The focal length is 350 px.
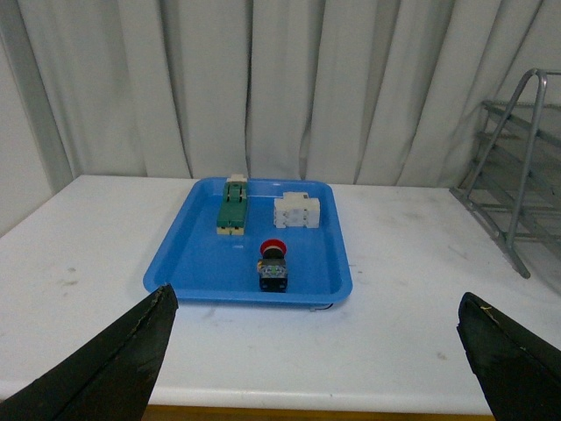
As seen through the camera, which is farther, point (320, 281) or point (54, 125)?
point (54, 125)

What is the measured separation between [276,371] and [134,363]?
0.32m

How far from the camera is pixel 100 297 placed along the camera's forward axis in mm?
449

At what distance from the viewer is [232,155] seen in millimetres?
697

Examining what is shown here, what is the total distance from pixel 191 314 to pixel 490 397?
1.266 feet

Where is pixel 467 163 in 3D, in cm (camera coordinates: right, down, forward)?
(37.9, -10.5, 70.4)

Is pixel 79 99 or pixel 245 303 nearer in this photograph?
pixel 245 303

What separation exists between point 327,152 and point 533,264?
1.283 feet

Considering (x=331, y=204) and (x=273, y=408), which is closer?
(x=273, y=408)

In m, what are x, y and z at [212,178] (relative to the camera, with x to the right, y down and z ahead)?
(-0.130, -0.071, 0.675)

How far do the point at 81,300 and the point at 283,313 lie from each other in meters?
0.26

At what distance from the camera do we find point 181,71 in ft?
2.01

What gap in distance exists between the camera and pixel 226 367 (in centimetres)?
36.7

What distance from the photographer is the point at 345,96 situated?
2.055 feet

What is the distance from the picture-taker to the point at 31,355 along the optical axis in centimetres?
37.4

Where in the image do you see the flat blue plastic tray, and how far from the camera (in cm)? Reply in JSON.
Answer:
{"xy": [194, 264], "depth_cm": 50.7}

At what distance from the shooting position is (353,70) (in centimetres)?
60.0

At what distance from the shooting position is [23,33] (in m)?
0.58
